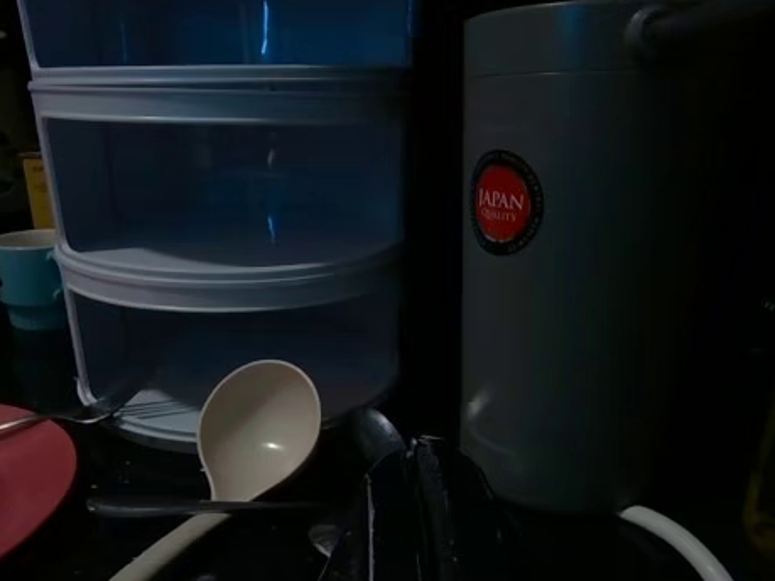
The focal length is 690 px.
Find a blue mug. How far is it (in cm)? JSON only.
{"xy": [24, 260], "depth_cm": 58.9}
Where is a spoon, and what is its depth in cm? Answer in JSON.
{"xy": [260, 421], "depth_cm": 37.5}
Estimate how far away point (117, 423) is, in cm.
44.4
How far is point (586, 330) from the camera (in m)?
0.311
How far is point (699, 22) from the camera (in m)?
0.232
